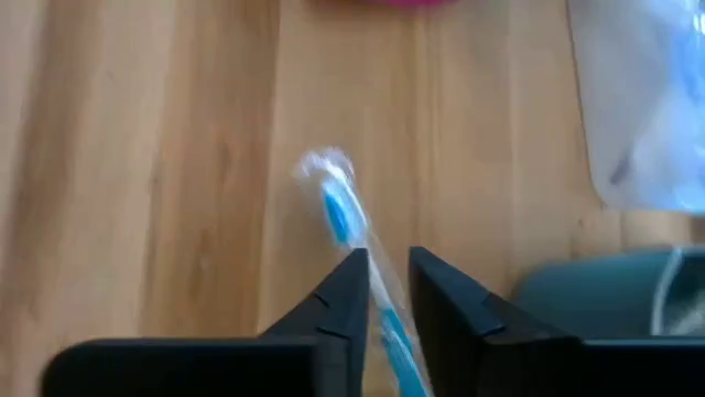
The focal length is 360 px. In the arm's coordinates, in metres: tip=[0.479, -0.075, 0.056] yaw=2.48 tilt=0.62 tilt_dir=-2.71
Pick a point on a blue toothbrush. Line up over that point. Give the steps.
Blue toothbrush: pixel (339, 216)
Where the gripper would land: (343, 260)
Error right in the picture ≈ -0.005 m
Error up in the picture ≈ 0.019 m
Picture right, in the arm's axes = (cos(yaw), sin(yaw)) = (cos(2.48), sin(2.48)) = (-0.789, 0.614)
Picture up, in the arm's axes = (-sin(yaw), cos(yaw)) = (-0.614, -0.789)
Move = error right × picture right + error up × picture up = -0.005 × (-0.789, 0.614) + 0.019 × (-0.614, -0.789) = (-0.008, -0.018) m
Goal = tip + move = (0.479, -0.075) + (-0.008, -0.018) = (0.471, -0.093) m
Length of the move = √((-0.008)² + (-0.018)²) = 0.01970 m
Lined up before moving (within 0.02 m)? 0.01970 < 0.02, so yes
